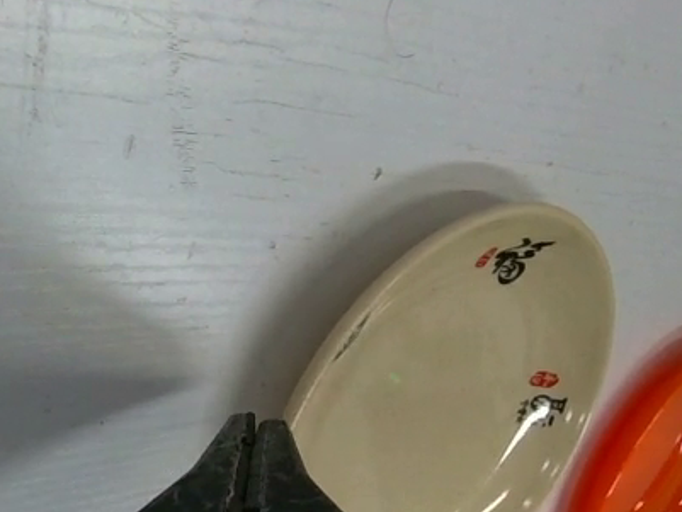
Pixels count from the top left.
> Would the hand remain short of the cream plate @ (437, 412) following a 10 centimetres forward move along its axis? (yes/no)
no
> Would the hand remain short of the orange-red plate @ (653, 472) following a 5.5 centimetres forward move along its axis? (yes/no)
yes
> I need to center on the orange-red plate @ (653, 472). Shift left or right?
right
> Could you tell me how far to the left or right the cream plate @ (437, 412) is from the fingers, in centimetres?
5.6 centimetres to the right
